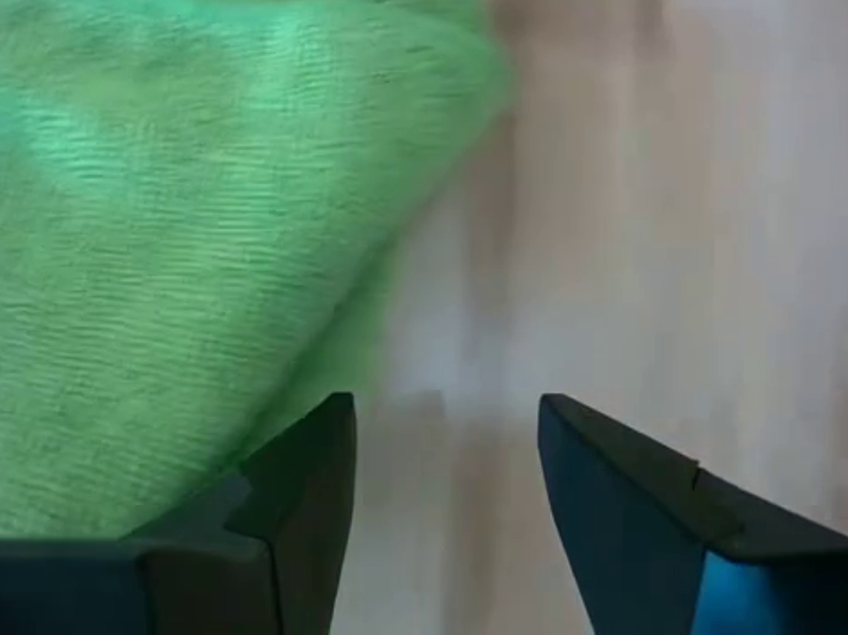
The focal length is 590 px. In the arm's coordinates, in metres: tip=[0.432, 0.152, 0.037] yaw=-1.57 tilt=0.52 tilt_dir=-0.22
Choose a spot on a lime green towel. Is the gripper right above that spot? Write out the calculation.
Lime green towel: pixel (87, 257)
Spot straight below the gripper: (419, 416)
Error right in the image ~ -0.065 m
Error up in the image ~ 0.029 m
Image right, in the arm's axes = (cos(yaw), sin(yaw)) = (cos(-1.57), sin(-1.57)) = (0.001, -1.000)
Image up, in the arm's axes = (-sin(yaw), cos(yaw)) = (1.000, 0.001)
Move = error right * image right + error up * image up = -0.065 * (0.001, -1.000) + 0.029 * (1.000, 0.001) = (0.029, 0.065) m
New position = tip + move = (0.432, 0.152) + (0.029, 0.065) = (0.461, 0.217) m
Distance to move = sqrt(0.029**2 + 0.065**2) = 0.071 m
Lined up (within 0.02 m)? 0.071 >= 0.02, so no
